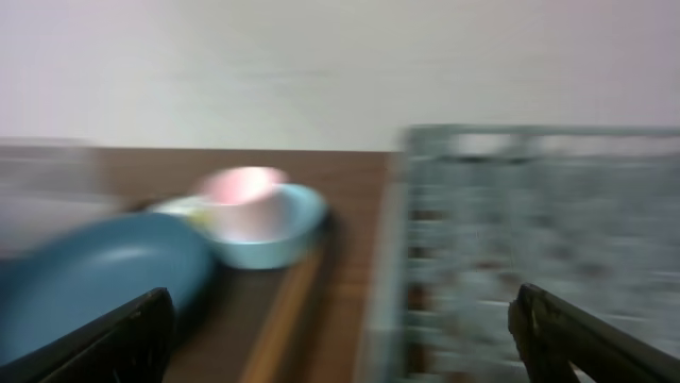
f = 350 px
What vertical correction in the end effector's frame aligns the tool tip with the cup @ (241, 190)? 8.5cm down.
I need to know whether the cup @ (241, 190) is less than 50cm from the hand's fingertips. Yes.
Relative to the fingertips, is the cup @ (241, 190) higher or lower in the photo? Higher.
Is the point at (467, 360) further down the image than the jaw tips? Yes.
